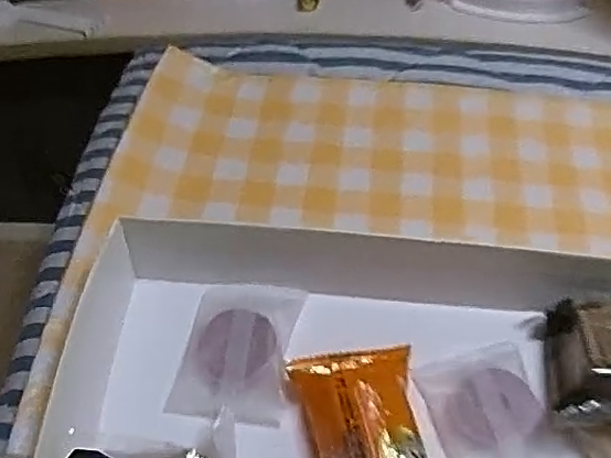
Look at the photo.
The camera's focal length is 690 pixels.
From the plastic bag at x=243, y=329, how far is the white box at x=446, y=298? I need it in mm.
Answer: I'd say 111 mm.
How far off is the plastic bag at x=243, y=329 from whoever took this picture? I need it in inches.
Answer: 13.9 in from the camera.
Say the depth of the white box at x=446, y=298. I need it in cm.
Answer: Looks like 37.7 cm.
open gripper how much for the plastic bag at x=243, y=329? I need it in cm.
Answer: 5.2 cm, roughly.
